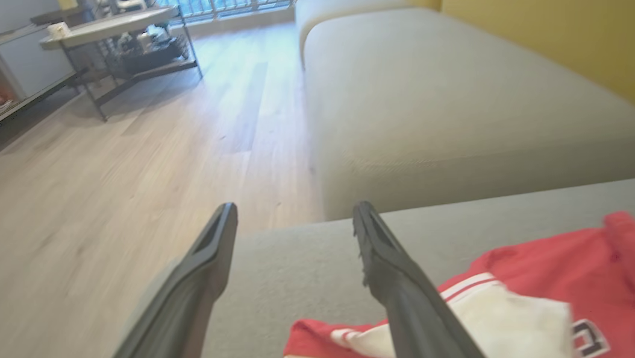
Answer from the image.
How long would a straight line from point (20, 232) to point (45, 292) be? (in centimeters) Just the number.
35.9
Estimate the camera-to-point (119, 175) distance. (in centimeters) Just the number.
111.4
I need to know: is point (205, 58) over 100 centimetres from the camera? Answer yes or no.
yes
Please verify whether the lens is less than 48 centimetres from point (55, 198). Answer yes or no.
no
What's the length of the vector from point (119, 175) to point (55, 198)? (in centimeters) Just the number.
25.0
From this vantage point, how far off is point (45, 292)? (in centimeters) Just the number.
74.0
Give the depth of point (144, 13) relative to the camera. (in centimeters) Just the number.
152.2
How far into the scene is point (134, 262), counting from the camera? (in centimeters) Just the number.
80.4
